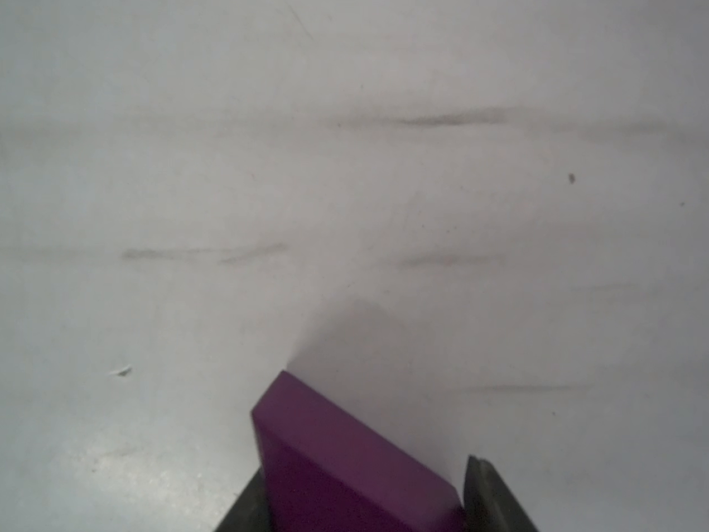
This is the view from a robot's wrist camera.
**How far back is the spot at (42,109) relative to the purple triangle @ (346,509), as seen by the camera?**
Roughly 0.032 m farther from the camera.

**the depth at the spot at (390,474)?**
0.089 m, roughly.

**In three-dimensional space, how far apart are the purple triangle @ (346,509) and the spot at (42,109)?**
Approximately 0.124 m.

**dist the spot at (671,486) to the spot at (390,474)?**
Roughly 0.083 m.

**What's the camera's distance to the spot at (671,486)?**
The spot at (671,486) sits about 0.100 m away.

